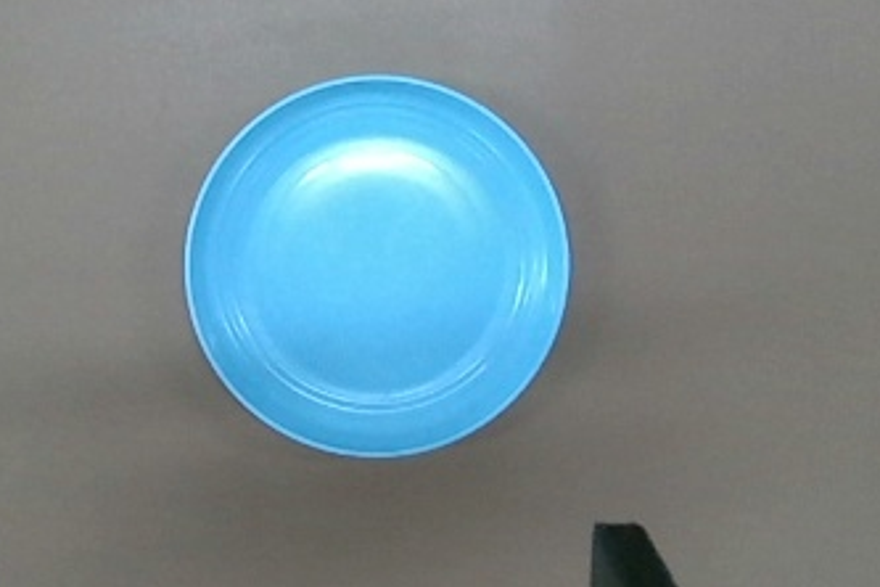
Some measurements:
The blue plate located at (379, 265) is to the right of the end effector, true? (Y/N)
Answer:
Y
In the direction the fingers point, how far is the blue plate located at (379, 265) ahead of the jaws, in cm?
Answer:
The approach-axis offset between the TCP and the blue plate located at (379, 265) is 37.7 centimetres.
